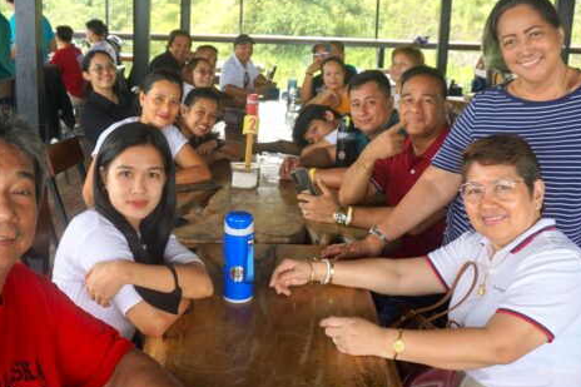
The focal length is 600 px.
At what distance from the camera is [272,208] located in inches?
91.2

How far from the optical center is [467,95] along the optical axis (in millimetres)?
7012

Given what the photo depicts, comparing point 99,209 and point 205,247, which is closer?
point 99,209

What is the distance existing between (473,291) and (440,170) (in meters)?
0.52

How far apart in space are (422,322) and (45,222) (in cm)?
146

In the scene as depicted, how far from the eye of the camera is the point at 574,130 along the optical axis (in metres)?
1.77

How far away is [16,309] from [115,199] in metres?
0.54

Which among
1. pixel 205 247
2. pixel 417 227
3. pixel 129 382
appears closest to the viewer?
pixel 129 382

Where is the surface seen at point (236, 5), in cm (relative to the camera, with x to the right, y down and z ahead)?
(-180, -621, 1918)

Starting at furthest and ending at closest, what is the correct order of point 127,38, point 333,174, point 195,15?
1. point 195,15
2. point 127,38
3. point 333,174

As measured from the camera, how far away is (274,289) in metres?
1.56

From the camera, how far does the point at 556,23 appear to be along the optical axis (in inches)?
70.5

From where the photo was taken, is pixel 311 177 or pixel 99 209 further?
pixel 311 177

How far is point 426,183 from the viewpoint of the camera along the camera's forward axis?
2.03 metres

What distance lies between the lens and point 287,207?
7.68 feet

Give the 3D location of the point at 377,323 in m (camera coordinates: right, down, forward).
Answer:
(0.20, 0.30, 1.45)

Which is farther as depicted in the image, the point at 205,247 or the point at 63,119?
the point at 63,119

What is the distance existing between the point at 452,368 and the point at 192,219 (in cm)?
104

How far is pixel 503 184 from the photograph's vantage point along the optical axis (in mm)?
1480

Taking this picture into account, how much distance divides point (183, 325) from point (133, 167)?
1.44ft

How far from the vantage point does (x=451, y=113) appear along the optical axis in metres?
4.94

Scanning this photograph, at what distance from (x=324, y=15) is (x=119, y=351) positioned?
63.0 feet

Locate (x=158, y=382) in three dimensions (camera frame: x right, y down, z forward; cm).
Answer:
(-25, 35, 113)
